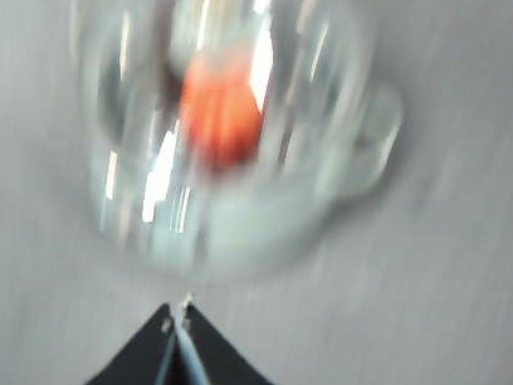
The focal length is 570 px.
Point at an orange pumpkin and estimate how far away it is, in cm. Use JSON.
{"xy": [220, 111], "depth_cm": 49.6}
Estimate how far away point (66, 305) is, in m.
0.529
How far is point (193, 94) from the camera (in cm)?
50.3
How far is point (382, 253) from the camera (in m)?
0.527
